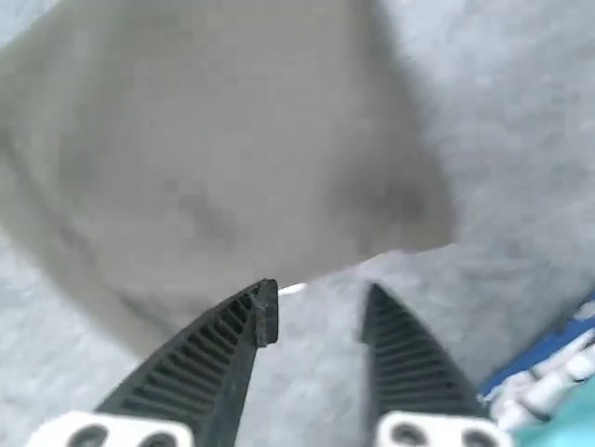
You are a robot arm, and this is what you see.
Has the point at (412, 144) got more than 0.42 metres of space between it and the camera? No.
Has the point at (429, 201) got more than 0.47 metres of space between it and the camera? No.
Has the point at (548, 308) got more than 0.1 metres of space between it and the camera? Yes.
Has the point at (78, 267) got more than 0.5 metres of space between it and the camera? No.
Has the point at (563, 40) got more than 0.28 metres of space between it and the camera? No.
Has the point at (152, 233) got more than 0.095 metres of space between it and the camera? Yes.
